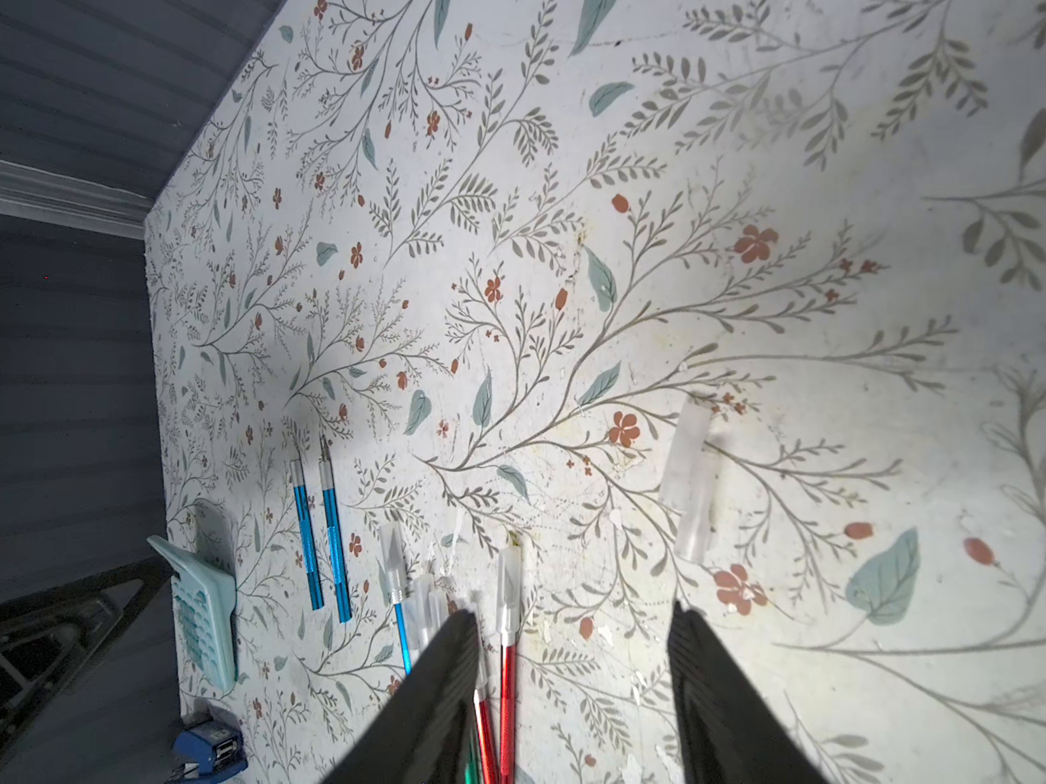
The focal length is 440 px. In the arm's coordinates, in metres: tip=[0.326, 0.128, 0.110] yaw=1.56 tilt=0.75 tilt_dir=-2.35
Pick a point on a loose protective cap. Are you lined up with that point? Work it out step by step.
Loose protective cap: pixel (687, 475)
Spot straight below the gripper: (718, 527)
Error right in the picture ≈ -0.011 m
Error up in the picture ≈ 0.019 m
Picture right, in the arm's axes = (cos(yaw), sin(yaw)) = (cos(1.56), sin(1.56)) = (0.011, 1.000)
Picture up, in the arm's axes = (-sin(yaw), cos(yaw)) = (-1.000, 0.011)
Move = error right * picture right + error up * picture up = -0.011 * (0.011, 1.000) + 0.019 * (-1.000, 0.011) = (-0.019, -0.011) m
Goal = tip + move = (0.326, 0.128) + (-0.019, -0.011) = (0.307, 0.117) m
Distance to move = sqrt((-0.019)^2 + (-0.011)^2) = 0.022 m
Lined up (within 0.02 m)? 0.022 >= 0.02, so no
